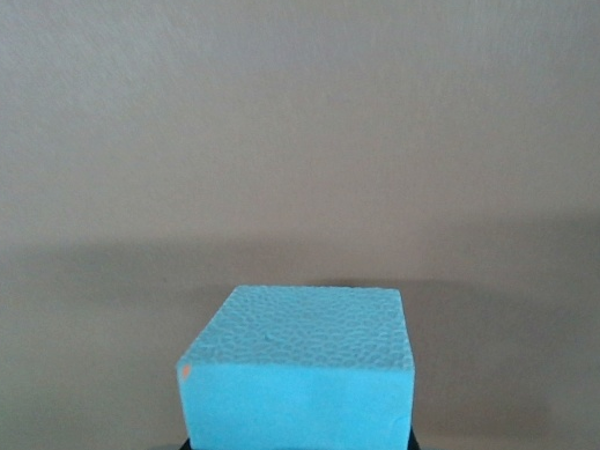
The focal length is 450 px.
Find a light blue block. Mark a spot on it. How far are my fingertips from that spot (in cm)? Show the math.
Where the fingertips would meet: at (309, 438), depth ≈ 16.4 cm
Light blue block: at (296, 378), depth ≈ 10.6 cm
Forward = object depth − fingertip depth = 10.6 − 16.4 = -5.8 cm
Right of the fingertips ≈ 0.1 cm
Down from the fingertips ≈ -3.6 cm
Straight-line distance = √(forward² + right² + down²) = √((-5.8)² + 0.1² + (-3.6)²) = 6.8 cm
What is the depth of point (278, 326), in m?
0.126
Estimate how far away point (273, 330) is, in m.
0.124
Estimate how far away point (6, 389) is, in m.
0.231
